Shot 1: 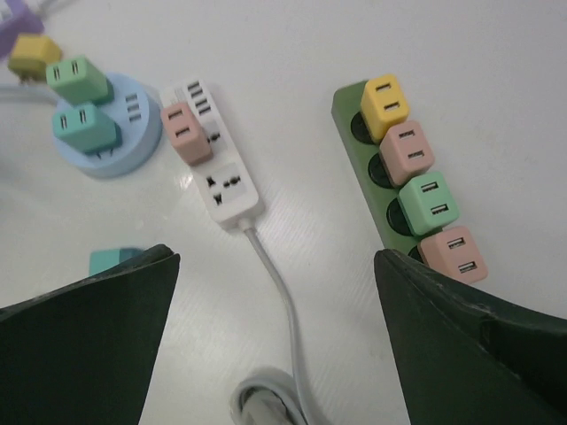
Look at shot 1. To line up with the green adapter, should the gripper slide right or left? Right.
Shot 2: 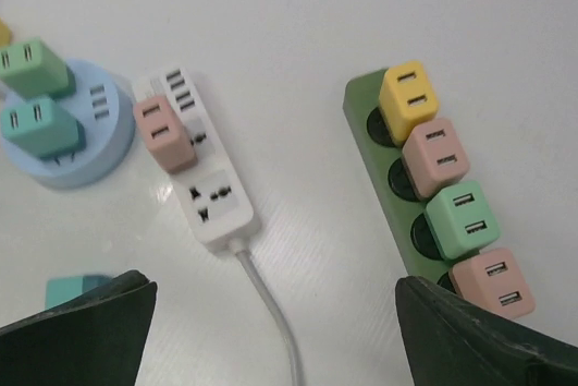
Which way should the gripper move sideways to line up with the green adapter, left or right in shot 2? Right.
